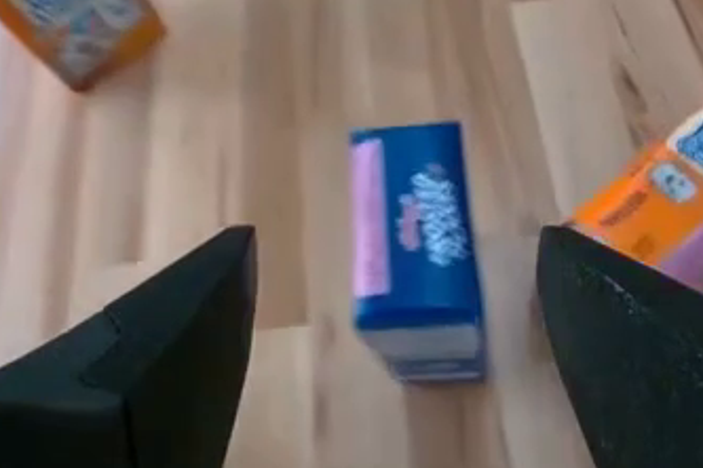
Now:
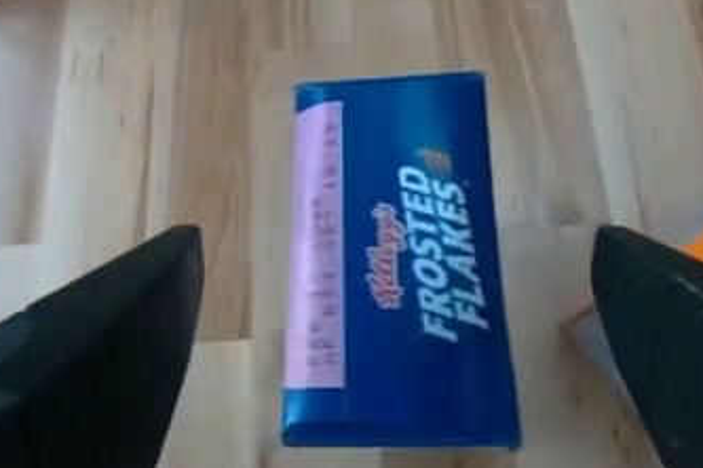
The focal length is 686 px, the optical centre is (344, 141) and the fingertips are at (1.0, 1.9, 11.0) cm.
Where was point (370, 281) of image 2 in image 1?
[400, 237]
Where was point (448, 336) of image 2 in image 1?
[444, 262]
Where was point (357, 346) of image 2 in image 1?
[395, 270]
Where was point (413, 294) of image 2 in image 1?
[424, 242]
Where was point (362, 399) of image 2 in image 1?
[399, 297]
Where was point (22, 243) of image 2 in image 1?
[132, 261]
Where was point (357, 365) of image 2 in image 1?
[396, 280]
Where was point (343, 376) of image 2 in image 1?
[388, 286]
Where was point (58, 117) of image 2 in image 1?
[153, 168]
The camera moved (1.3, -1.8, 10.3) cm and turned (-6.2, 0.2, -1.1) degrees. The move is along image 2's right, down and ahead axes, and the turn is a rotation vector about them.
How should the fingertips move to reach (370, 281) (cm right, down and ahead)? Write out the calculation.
In image 1: (400, 237)
Lens distortion: small
Corrected for the turn = (400, 237) rotated by (6.2, -0.2, 1.1) degrees = (396, 163)
Disparity in y = 163 − 281 = -118 px
Pixels from centre = 163 − 141 = 22 px
Depth = (focal length × move down − pixels from centre × move ahead) / disparity = (686 × (-1.8) − 22 × 10.3) / (-118) = (-1234.8 − 226.6) / (-118) = -1461.4 / (-118) = 12.4 cm
Right of the camera = (x − centre x) × depth / focal length = (370 − 344) × 12.4 / 686 = 0.5 cm
Down from the camera = (y − centre y) × depth / focal length = (281 − 141) × 12.4 / 686 = 2.5 cm
From the fingertips = (right, down, depth) − fingertips = (0.5, 2.5, 12.4) − (1.0, 1.9, 11.0) = (-0.5, 0.6, 1.4) cm
Between the fingers? maybe
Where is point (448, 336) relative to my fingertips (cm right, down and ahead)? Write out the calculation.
In image 1: (444, 262)
Lens distortion: small
Corrected for the turn = (444, 262) rotated by (6.2, -0.2, 1.1) degrees = (439, 188)
Disparity in y = 188 − 336 = -148 px
Pixels from centre = 188 − 141 = 47 px
Depth = (focal length × move down − pixels from centre × move ahead) / disparity = (686 × (-1.8) − 47 × 10.3) / (-148) = (-1234.8 − 484.1) / (-148) = -1718.9 / (-148) = 11.6 cm
Right of the camera = (x − centre x) × depth / focal length = (448 − 344) × 11.6 / 686 = 1.8 cm
Down from the camera = (y − centre y) × depth / focal length = (336 − 141) × 11.6 / 686 = 3.3 cm
From the fingertips = (right, down, depth) − fingertips = (1.8, 3.3, 11.6) − (1.0, 1.9, 11.0) = (0.8, 1.4, 0.6) cm
Between the fingers? maybe
